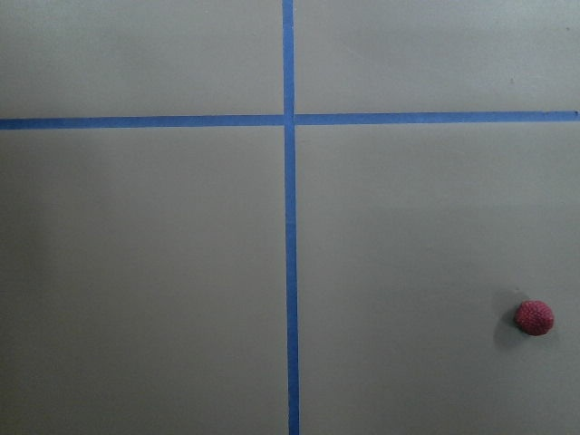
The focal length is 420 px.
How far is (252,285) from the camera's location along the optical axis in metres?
0.381

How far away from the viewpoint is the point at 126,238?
38.1 cm

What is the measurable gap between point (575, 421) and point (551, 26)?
1.187ft

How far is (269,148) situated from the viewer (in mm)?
382

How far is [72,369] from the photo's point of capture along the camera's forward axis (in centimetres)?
37.9

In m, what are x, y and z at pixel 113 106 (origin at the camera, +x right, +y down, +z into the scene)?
(-0.160, -0.103, 0.381)

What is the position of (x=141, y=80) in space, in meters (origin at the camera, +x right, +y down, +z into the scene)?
(-0.135, -0.127, 0.382)

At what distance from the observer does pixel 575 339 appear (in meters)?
0.382

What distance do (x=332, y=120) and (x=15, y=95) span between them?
288mm

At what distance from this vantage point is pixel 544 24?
38.3 cm

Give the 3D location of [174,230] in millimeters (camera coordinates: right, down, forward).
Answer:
(-105, 10, 381)

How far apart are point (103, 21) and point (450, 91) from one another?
321mm

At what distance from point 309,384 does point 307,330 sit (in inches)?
1.93

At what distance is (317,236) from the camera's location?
1.252 feet

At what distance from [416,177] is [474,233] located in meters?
0.073

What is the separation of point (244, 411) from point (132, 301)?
0.465 ft

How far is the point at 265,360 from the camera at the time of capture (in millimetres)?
381

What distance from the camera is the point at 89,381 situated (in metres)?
0.379
